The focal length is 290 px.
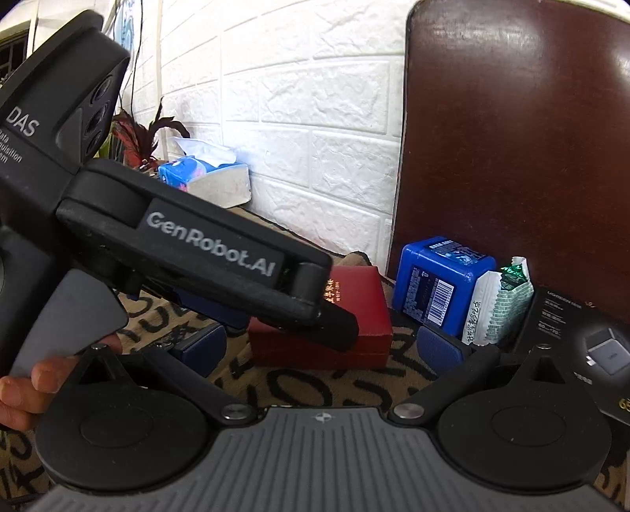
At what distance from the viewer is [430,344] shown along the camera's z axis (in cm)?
11.3

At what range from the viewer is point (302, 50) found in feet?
0.87

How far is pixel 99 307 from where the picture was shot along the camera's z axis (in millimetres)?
92

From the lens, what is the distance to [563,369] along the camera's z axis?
6.2cm

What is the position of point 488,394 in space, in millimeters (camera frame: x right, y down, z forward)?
(39, 33, 56)

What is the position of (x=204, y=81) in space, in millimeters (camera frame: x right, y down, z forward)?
(-206, -301, 418)

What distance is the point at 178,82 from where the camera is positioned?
0.49 m

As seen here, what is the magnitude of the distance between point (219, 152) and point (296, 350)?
1.071 feet

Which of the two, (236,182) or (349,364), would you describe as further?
(236,182)

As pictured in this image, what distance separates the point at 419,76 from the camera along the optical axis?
0.19 m

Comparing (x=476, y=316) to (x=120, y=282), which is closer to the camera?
(x=120, y=282)

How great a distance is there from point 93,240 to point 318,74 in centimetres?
27.9

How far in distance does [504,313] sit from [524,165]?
0.10 metres

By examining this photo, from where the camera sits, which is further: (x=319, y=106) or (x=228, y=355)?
(x=319, y=106)

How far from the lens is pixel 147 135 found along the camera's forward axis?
1.619 feet

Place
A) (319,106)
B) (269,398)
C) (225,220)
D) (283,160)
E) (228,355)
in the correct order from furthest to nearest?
(283,160) → (319,106) → (228,355) → (269,398) → (225,220)

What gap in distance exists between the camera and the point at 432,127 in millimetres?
200

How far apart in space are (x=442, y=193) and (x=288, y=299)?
18.6 cm

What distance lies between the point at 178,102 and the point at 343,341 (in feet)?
2.03

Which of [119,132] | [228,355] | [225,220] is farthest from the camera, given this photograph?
[119,132]

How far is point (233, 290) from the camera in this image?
67 mm

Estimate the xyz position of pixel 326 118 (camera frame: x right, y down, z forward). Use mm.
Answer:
(3, -142, 284)

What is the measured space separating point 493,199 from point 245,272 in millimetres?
189
